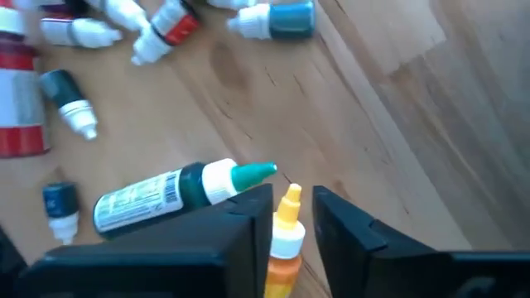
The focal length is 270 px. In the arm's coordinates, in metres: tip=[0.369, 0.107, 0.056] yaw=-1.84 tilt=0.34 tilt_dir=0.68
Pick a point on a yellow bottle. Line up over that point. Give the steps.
Yellow bottle: pixel (287, 228)
Going straight down, the gripper lands at: (315, 163)
Gap right in the picture ~ -0.008 m
Gap up in the picture ~ -0.025 m
Picture right, in the arm's axes = (cos(yaw), sin(yaw)) = (cos(-1.84), sin(-1.84)) = (-0.266, -0.964)
Picture up, in the arm's axes = (-sin(yaw), cos(yaw)) = (0.964, -0.266)
Move = gap right * picture right + gap up * picture up = -0.008 * (-0.266, -0.964) + (-0.025) * (0.964, -0.266) = (-0.022, 0.014) m
Target = tip + move = (0.369, 0.107) + (-0.022, 0.014) = (0.347, 0.121) m
Distance to move = sqrt((-0.022)**2 + 0.014**2) = 0.026 m
Lined up already (within 0.02 m)? 0.026 >= 0.02, so no
